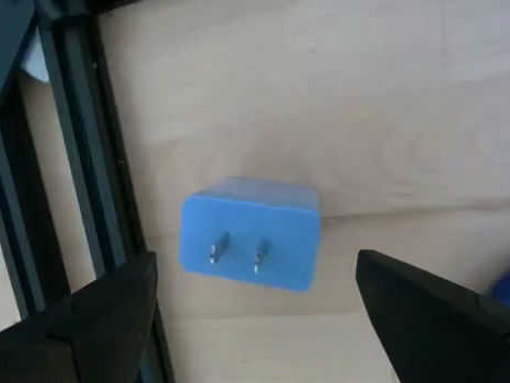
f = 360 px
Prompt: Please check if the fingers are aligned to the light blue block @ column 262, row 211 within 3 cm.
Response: Yes.

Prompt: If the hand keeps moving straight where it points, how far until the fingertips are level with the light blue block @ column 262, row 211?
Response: Approximately 6 mm.

